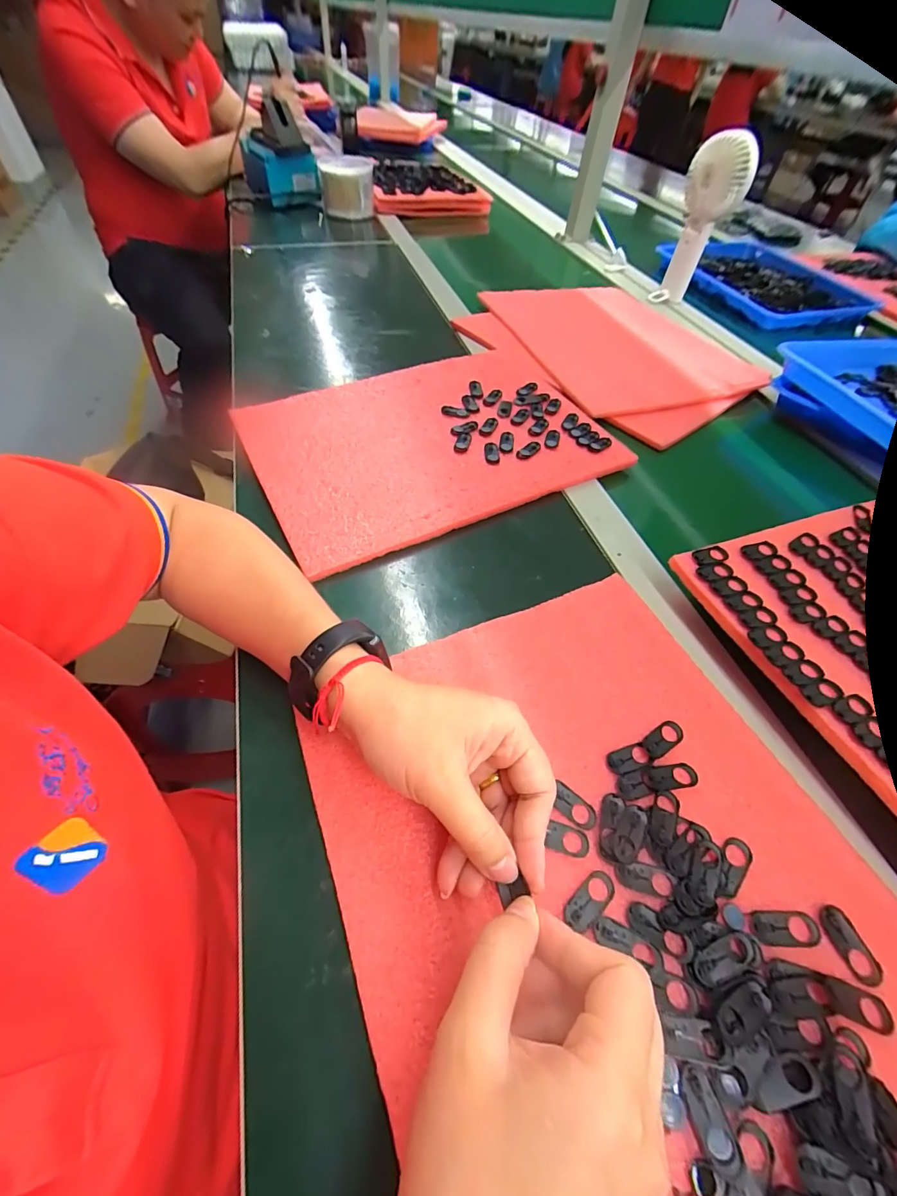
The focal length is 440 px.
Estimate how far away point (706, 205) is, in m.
0.64
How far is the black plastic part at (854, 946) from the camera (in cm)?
21.6
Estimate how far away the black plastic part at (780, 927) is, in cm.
22.2
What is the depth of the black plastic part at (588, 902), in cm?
22.6
